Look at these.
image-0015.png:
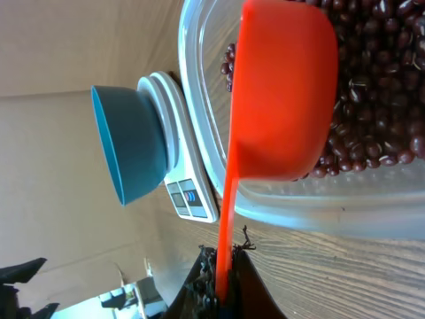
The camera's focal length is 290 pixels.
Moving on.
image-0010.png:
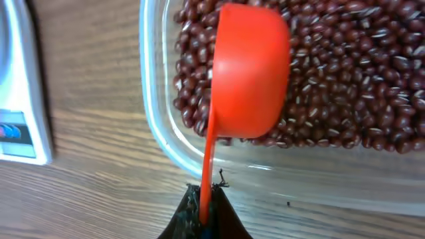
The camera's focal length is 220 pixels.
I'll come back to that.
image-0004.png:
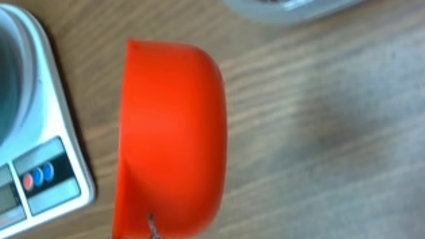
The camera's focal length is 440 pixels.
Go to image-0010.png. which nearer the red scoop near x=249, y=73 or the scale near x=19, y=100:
The red scoop.
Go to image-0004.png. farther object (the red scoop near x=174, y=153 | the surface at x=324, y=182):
The surface at x=324, y=182.
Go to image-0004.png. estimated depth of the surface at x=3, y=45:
34.4 cm.
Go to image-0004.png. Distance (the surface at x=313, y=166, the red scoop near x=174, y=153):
20.2 cm.
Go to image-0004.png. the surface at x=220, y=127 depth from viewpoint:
11.2 cm.
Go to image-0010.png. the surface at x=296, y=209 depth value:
16.3 cm.
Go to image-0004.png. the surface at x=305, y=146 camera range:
29.4 cm.
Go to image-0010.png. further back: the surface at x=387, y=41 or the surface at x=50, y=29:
The surface at x=50, y=29.
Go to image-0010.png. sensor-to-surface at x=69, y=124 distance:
23.3 cm.
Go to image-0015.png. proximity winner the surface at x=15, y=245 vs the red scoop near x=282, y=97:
The red scoop near x=282, y=97.
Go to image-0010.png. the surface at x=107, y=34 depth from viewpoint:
19.9 cm.
